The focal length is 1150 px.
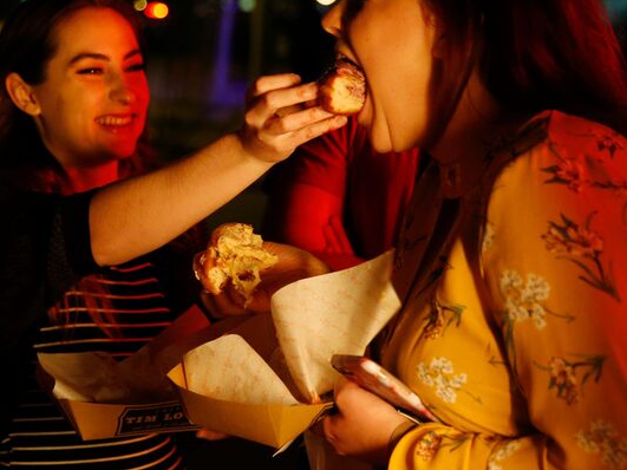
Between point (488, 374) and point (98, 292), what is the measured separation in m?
1.15

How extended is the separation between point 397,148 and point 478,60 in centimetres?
25

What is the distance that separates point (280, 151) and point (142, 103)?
807mm

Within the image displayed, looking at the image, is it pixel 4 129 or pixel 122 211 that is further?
pixel 4 129

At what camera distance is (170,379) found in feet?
6.85

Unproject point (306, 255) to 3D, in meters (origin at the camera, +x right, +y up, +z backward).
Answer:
(-0.02, -0.05, -2.53)

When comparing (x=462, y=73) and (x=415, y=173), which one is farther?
(x=415, y=173)

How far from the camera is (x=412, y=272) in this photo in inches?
82.5

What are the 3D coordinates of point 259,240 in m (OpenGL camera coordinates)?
(-0.11, -0.01, -2.35)

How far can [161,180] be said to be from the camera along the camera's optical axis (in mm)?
2266

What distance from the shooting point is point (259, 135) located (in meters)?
2.16

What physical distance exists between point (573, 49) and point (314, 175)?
48.8 inches

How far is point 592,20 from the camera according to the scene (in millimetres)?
2027

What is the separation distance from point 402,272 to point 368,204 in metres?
1.02

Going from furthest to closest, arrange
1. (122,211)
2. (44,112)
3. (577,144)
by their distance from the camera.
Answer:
(44,112) > (122,211) > (577,144)

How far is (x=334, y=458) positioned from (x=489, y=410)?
0.49 m

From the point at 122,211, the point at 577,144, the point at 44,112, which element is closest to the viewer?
the point at 577,144

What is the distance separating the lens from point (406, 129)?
2140 mm

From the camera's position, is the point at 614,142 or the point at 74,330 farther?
the point at 74,330

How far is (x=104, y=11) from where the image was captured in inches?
114

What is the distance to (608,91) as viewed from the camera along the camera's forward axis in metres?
1.98

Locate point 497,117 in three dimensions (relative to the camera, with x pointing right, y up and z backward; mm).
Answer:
(323, 207, -2039)

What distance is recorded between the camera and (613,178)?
1.75m
